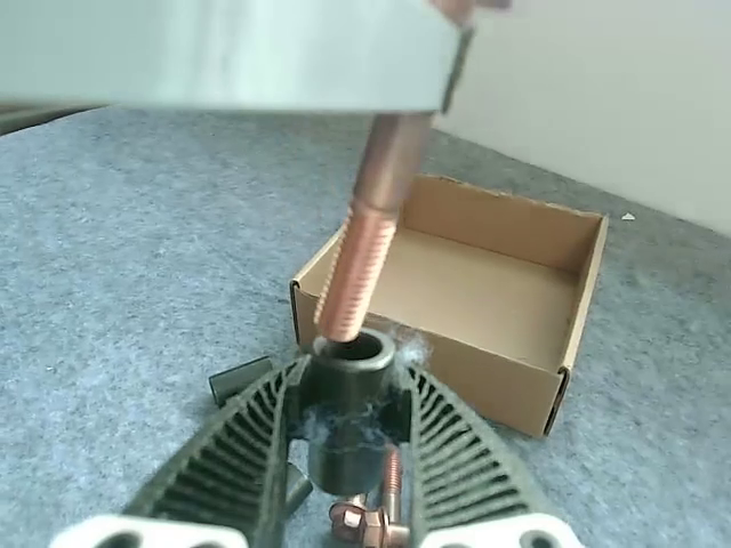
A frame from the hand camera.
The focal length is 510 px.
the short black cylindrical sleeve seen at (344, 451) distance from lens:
11.2 centimeters
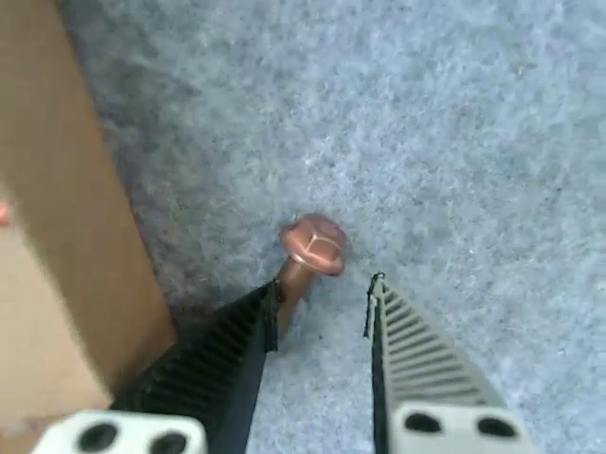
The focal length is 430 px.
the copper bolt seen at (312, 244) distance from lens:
11.4 centimeters
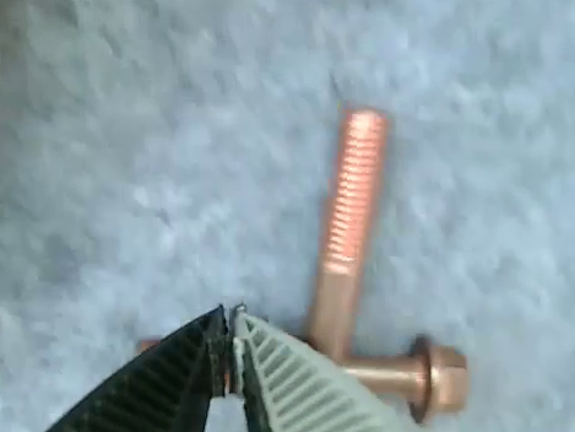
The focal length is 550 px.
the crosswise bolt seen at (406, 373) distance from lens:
12.8 centimeters
